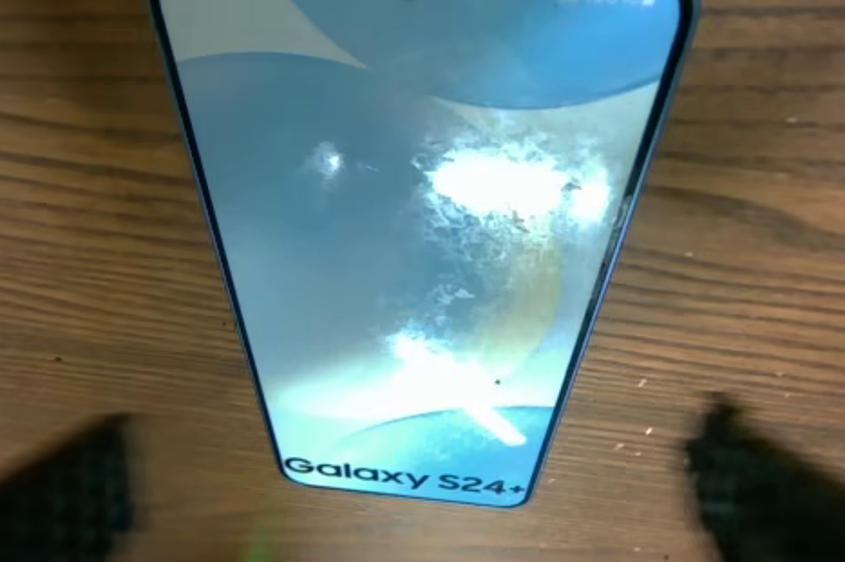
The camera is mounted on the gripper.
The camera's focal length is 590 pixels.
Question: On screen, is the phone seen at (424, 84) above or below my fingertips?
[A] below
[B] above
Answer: B

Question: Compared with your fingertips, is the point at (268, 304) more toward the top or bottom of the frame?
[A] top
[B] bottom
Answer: A

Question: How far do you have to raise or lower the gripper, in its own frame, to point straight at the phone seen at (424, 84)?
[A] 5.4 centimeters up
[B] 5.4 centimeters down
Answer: A

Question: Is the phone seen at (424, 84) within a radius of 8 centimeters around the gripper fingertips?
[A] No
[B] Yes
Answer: B

